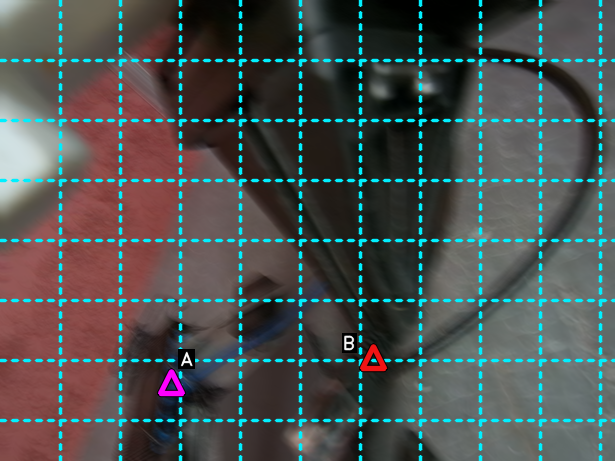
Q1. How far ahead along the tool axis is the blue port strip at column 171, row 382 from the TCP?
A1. Something like 7.5 in.

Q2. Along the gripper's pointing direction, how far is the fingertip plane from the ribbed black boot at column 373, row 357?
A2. Around 0.6 in to go.

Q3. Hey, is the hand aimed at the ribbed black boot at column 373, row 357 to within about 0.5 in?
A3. Nope.

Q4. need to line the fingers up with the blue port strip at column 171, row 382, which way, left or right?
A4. Left for the blue port strip at column 171, row 382.

